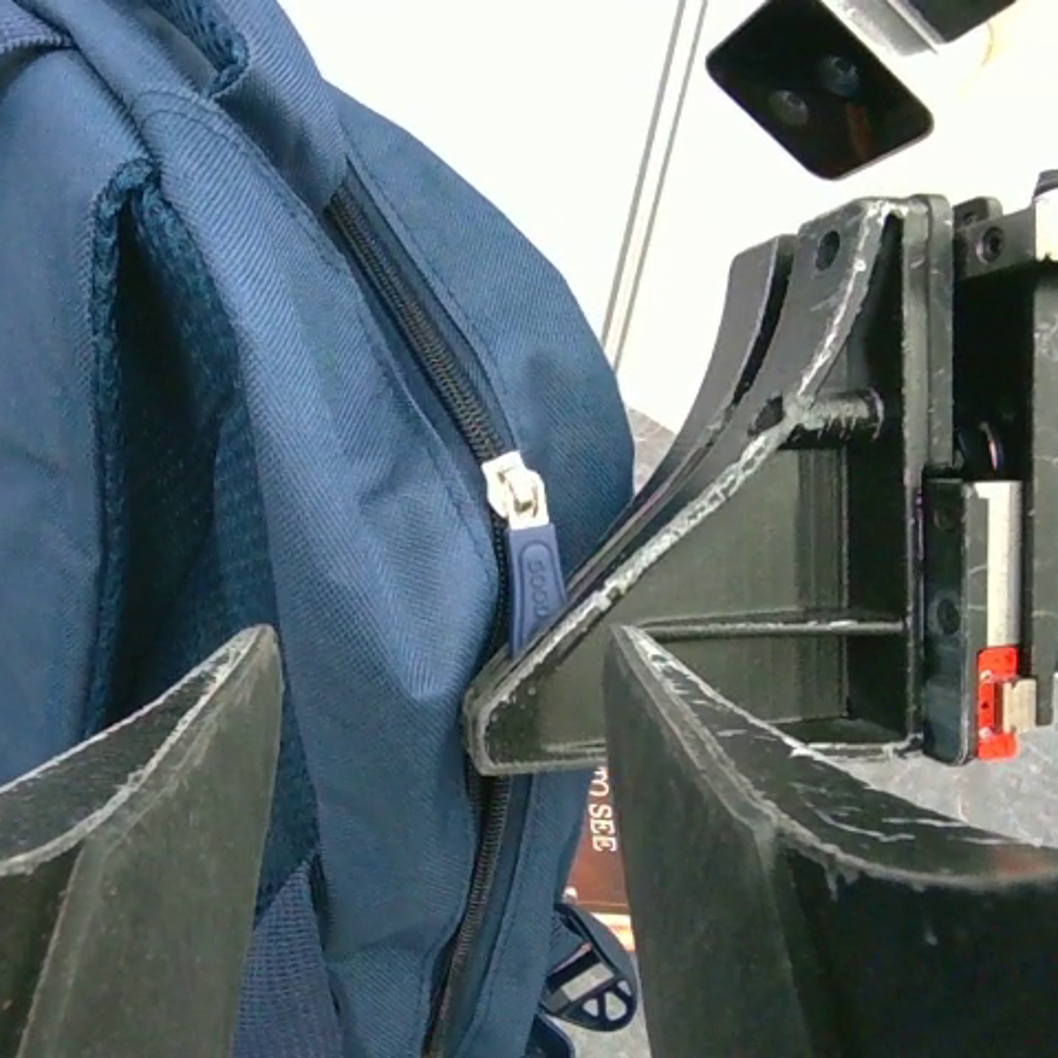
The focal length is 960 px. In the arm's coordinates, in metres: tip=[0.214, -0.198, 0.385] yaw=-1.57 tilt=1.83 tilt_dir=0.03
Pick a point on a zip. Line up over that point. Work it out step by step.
Zip: at (527, 560)
Going straight down, the gripper lands at: (415, 840)
Error right in the image ≈ 0.015 m
Error up in the image ≈ 0.030 m
Image right, in the arm's axes = (cos(yaw), sin(yaw)) = (cos(-1.57), sin(-1.57)) = (0.001, -1.000)
Image up, in the arm's axes = (-sin(yaw), cos(yaw)) = (1.000, 0.001)
Move = error right * image right + error up * image up = 0.015 * (0.001, -1.000) + 0.030 * (1.000, 0.001) = (0.030, -0.015) m
Target = tip + move = (0.214, -0.198) + (0.030, -0.015) = (0.244, -0.213) m
Distance to move = sqrt(0.030^2 + (-0.015)^2) = 0.034 m
Lined up before the move (within 0.02 m)? 0.034 >= 0.02, so no
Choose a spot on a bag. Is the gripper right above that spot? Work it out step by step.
Bag: at (210, 413)
Going straight down, the gripper lands at: (415, 840)
Error right in the image ≈ -0.042 m
Error up in the image ≈ 0.032 m
Image right, in the arm's axes = (cos(yaw), sin(yaw)) = (cos(-1.57), sin(-1.57)) = (0.001, -1.000)
Image up, in the arm's axes = (-sin(yaw), cos(yaw)) = (1.000, 0.001)
Move = error right * image right + error up * image up = -0.042 * (0.001, -1.000) + 0.032 * (1.000, 0.001) = (0.032, 0.042) m
Target = tip + move = (0.214, -0.198) + (0.032, 0.042) = (0.246, -0.156) m
Distance to move = sqrt(0.032^2 + 0.042^2) = 0.053 m
Lined up (within 0.02 m)? 0.053 >= 0.02, so no
